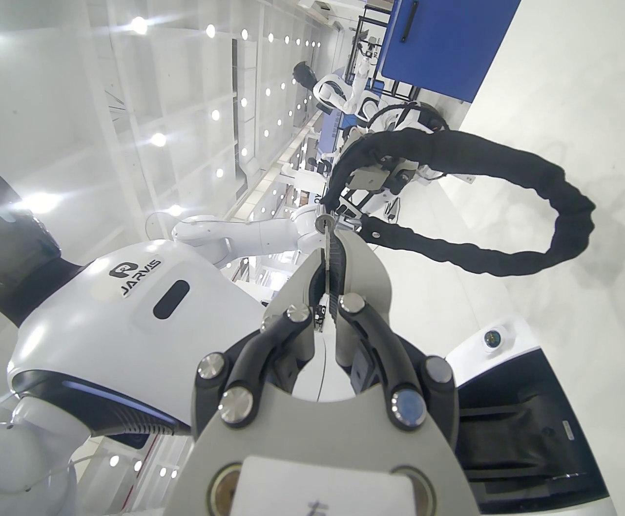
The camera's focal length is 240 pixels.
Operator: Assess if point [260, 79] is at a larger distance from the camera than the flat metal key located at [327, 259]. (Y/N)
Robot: Y
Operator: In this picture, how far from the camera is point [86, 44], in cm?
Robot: 232.3 cm
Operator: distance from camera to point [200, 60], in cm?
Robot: 374.1 cm
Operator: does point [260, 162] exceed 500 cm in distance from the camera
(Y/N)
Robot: Y
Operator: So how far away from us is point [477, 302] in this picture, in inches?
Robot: 44.2 in
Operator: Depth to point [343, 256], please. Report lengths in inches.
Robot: 4.2 in
